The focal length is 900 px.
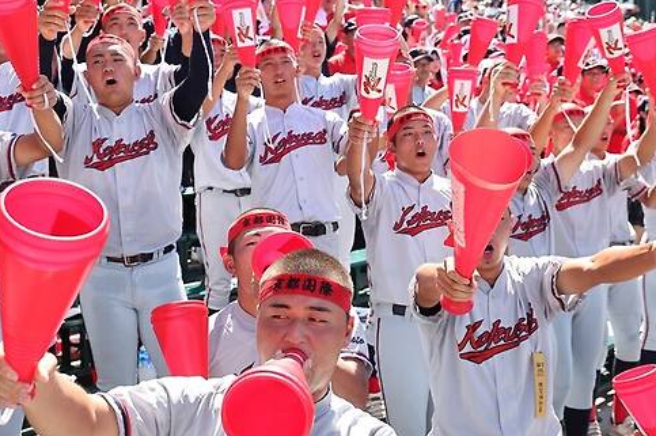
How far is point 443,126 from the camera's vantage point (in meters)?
5.55

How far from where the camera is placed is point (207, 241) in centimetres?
529

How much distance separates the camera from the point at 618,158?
16.4 feet

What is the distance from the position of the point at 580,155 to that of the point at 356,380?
2.37 m

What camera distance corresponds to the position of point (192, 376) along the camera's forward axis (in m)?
2.14

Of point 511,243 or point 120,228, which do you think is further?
point 511,243

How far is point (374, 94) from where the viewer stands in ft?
11.9

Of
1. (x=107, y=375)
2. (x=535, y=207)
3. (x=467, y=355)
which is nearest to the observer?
(x=467, y=355)

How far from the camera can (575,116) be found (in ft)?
17.2

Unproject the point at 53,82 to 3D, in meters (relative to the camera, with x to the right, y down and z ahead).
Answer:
(-1.16, -0.58, 3.78)

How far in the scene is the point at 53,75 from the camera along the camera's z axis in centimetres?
372

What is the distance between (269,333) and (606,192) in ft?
11.9

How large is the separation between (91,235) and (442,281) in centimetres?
125

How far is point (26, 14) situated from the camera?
2.64 m

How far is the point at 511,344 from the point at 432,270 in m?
0.53

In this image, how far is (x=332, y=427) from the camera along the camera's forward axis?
1895 millimetres

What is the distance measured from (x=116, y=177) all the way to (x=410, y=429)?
67.6 inches

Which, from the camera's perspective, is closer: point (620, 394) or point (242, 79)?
point (620, 394)

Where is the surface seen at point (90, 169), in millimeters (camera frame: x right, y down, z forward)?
(-1035, -213, 3895)

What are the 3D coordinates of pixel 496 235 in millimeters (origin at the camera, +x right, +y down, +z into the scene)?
(567, 59, 3058)

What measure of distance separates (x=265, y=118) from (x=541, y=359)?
86.6 inches

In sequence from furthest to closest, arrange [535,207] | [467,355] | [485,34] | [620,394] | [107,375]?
1. [485,34]
2. [535,207]
3. [107,375]
4. [467,355]
5. [620,394]

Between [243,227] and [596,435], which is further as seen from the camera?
[596,435]
